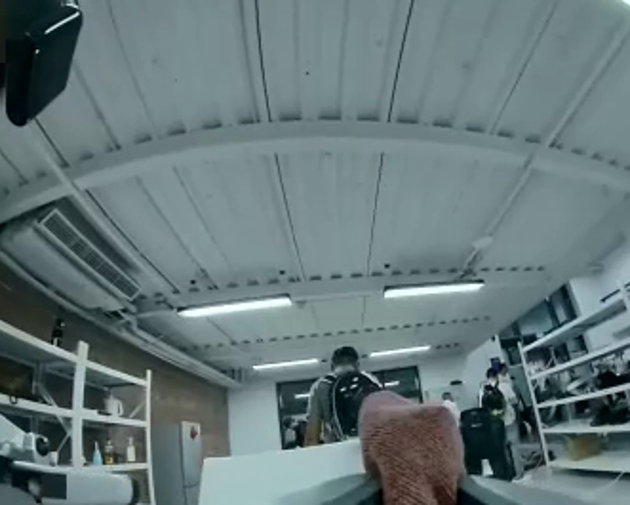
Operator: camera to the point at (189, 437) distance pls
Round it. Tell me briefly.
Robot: About 4.0m.
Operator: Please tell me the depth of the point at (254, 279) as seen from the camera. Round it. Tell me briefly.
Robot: 3.4m from the camera.
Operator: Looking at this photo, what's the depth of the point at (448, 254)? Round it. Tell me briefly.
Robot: Close to 3.1m.
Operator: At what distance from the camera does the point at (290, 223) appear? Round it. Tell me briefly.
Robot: The point at (290, 223) sits about 2.7m away.
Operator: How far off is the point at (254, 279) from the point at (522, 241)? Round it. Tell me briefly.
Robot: I'd say 3.1m.
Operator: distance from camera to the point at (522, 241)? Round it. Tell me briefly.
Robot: Close to 2.8m.
